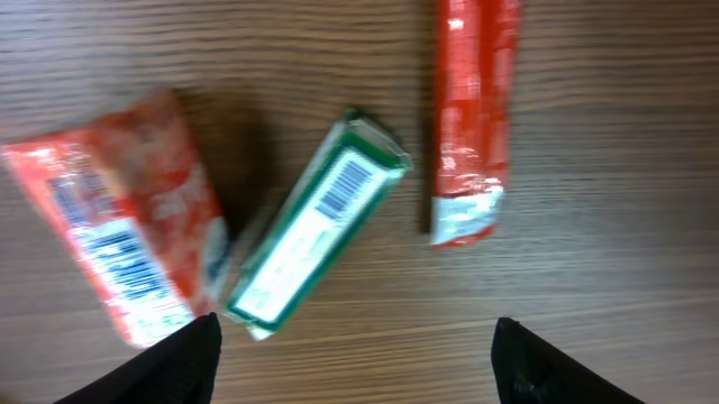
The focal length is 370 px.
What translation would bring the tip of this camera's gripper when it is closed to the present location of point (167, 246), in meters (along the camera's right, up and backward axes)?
(-0.058, 0.021, -0.017)

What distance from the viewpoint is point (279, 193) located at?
0.517 ft

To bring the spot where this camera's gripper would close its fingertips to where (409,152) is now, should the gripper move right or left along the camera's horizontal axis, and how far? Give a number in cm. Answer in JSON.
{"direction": "right", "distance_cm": 2.3}

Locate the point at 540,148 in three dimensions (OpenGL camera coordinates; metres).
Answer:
(0.081, 0.023, -0.158)

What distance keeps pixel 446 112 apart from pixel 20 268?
199 millimetres

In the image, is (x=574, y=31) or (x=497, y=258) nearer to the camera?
(x=574, y=31)

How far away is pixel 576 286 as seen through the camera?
20.0 cm

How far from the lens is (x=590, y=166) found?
165 millimetres

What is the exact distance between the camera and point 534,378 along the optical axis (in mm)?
73

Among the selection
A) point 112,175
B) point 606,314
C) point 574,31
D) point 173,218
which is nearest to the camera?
point 112,175

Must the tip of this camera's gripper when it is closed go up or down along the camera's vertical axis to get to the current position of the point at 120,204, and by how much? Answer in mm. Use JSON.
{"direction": "up", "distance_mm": 34}

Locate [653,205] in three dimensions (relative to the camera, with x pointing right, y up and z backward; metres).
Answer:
(0.147, -0.002, -0.178)

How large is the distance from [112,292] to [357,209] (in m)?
0.080

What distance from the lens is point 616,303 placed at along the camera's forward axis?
210 millimetres

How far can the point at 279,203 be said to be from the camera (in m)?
0.160

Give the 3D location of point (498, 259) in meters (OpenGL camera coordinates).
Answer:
(0.073, -0.030, -0.186)

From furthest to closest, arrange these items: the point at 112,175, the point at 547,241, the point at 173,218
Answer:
the point at 547,241 → the point at 173,218 → the point at 112,175

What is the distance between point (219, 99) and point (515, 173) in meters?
0.128

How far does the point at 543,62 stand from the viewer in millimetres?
140

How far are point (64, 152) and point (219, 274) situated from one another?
7.1 centimetres

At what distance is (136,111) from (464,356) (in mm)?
211

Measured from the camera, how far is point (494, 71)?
13.0 centimetres

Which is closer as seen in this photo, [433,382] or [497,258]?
[497,258]

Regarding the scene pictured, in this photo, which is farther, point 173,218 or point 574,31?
point 574,31

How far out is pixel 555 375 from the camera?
6.6 cm

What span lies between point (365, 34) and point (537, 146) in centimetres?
8.8

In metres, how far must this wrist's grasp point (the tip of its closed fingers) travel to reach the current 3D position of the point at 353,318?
0.106
